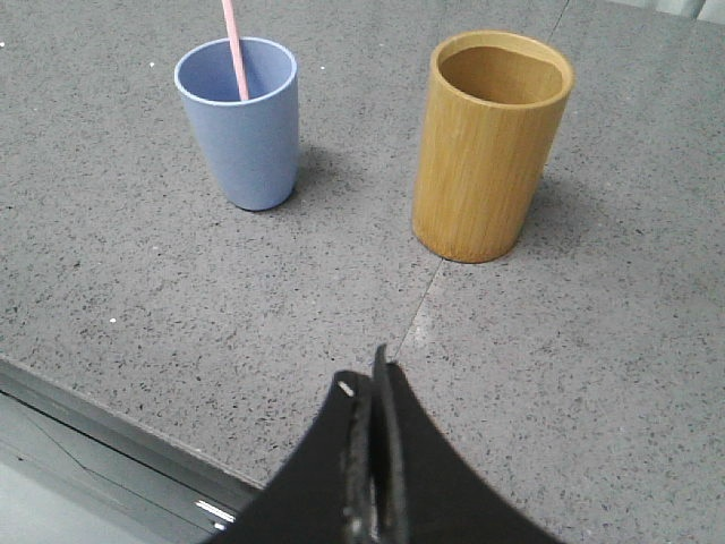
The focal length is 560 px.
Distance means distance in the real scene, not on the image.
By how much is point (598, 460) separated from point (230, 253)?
0.883ft

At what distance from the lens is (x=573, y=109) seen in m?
0.52

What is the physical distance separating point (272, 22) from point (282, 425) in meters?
0.47

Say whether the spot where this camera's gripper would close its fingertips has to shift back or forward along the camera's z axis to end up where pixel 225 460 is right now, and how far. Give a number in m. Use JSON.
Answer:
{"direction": "forward", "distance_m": 0.190}

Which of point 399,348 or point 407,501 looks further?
point 399,348

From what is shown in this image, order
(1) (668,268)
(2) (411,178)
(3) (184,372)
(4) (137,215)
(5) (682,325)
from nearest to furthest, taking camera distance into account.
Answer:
(3) (184,372) → (5) (682,325) → (1) (668,268) → (4) (137,215) → (2) (411,178)

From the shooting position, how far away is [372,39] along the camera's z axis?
1.958ft

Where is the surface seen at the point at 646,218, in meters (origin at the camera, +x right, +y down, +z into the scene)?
(0.219, -0.031, 0.429)

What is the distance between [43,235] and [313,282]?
0.20 meters

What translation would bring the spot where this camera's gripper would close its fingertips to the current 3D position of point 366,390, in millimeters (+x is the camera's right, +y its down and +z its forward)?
(-2, -8, -14)

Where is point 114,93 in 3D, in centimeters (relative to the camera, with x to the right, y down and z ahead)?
(-22.9, -15.5, 52.9)

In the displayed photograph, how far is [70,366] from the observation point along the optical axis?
1.128 feet

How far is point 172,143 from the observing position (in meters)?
0.48

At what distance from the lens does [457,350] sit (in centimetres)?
35.3

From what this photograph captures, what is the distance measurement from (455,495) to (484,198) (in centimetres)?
29.5

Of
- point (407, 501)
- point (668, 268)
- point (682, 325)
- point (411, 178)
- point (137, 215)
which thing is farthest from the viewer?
point (411, 178)

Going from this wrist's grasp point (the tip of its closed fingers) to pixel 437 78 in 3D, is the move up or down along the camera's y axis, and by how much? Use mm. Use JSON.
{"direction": "up", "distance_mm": 133}

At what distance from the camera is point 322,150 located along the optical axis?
0.48 m

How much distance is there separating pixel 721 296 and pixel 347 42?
0.42 meters

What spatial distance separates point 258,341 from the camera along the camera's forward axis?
35.6 centimetres

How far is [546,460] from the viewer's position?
0.31 metres

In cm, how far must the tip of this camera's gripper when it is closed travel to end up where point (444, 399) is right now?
22.6

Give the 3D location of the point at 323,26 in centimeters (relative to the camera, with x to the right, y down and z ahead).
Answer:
(-3.9, -25.4, 61.4)

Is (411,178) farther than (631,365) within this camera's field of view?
Yes

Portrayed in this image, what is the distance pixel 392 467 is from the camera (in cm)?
7.9

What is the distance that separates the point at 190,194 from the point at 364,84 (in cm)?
20.8

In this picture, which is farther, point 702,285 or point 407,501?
point 702,285
